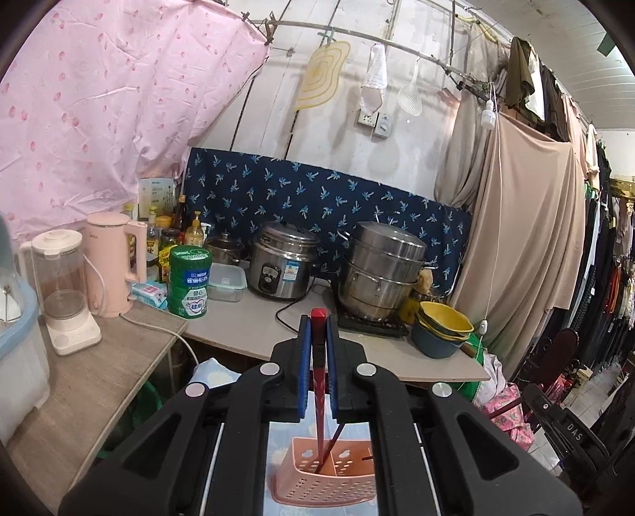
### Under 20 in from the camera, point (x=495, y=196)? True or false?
false

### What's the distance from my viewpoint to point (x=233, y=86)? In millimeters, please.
Roughly 911 mm from the viewpoint.

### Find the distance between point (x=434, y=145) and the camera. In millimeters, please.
1123 mm.

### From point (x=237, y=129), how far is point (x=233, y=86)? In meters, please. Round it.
0.23 m

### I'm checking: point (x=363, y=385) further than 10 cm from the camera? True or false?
false

